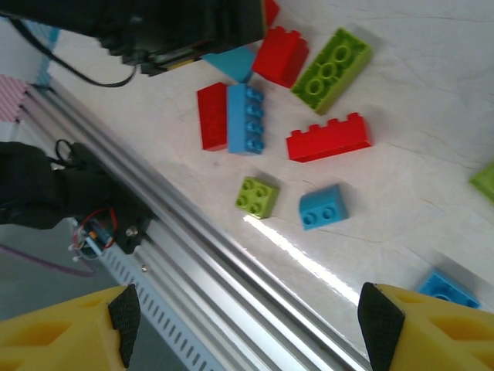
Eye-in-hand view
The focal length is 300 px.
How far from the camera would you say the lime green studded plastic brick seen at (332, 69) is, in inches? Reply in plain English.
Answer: The lime green studded plastic brick seen at (332, 69) sits 10.0 inches from the camera.
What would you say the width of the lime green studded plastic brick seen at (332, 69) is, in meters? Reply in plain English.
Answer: For the lime green studded plastic brick seen at (332, 69), the width is 0.037 meters.
